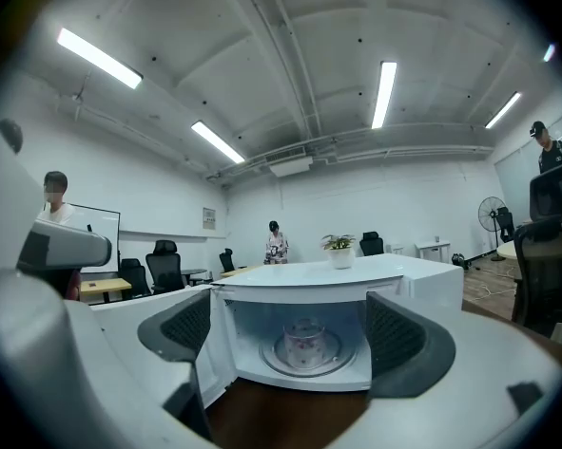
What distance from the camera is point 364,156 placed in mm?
2650

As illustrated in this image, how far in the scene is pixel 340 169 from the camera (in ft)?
10.595

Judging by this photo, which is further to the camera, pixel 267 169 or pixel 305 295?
pixel 267 169

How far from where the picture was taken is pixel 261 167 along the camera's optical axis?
3.997 meters

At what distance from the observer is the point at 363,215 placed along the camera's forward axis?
2919 millimetres

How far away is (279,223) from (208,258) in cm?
208.3

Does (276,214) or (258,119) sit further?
(276,214)

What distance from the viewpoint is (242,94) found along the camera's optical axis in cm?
186.2

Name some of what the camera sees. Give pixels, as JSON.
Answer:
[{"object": "clear glass cup", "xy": [304, 342]}]

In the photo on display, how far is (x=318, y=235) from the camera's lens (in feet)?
10.767

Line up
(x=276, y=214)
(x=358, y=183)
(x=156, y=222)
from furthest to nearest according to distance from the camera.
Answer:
(x=276, y=214) → (x=358, y=183) → (x=156, y=222)

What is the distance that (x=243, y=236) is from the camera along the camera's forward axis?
4.063 meters

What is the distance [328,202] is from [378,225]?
4.106ft

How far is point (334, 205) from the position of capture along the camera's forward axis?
3.210m

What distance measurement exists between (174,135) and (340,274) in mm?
3517

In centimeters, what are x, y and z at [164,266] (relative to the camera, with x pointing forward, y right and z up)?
(162.5, -158.6, -56.6)

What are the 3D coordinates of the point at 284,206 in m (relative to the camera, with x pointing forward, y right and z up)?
(3.696, 0.097, 0.469)

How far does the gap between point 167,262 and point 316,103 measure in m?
3.641
